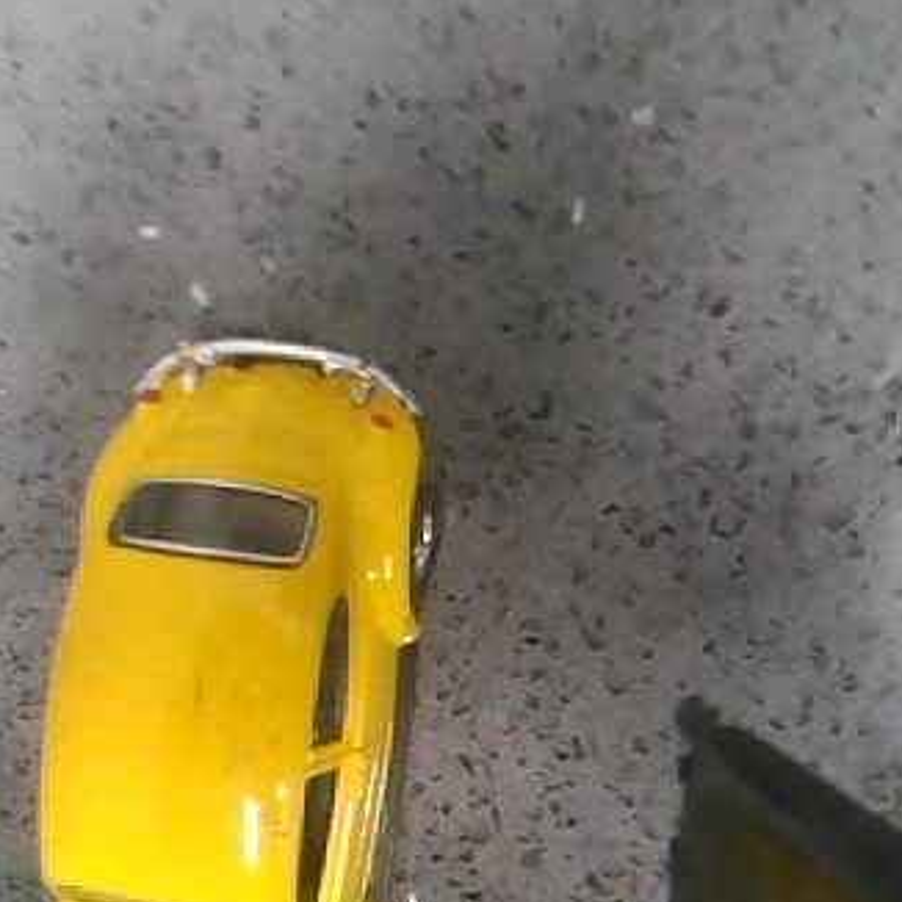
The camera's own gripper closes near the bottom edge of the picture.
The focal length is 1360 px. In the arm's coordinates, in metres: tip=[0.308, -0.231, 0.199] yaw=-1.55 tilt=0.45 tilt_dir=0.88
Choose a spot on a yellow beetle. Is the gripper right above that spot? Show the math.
Yellow beetle: at (239, 637)
Where the gripper would land: (392, 767)
Error right in the image: about -0.015 m
Error up in the image: about 0.017 m
Image right, in the arm's axes = (cos(yaw), sin(yaw)) = (cos(-1.55), sin(-1.55)) = (0.021, -1.000)
Image up, in the arm's axes = (-sin(yaw), cos(yaw)) = (1.000, 0.021)
Move = error right * image right + error up * image up = -0.015 * (0.021, -1.000) + 0.017 * (1.000, 0.021) = (0.017, 0.015) m
New position = tip + move = (0.308, -0.231) + (0.017, 0.015) = (0.325, -0.216) m
Distance to move = sqrt(0.017^2 + 0.015^2) = 0.023 m
Lined up (within 0.02 m)? 0.023 >= 0.02, so no
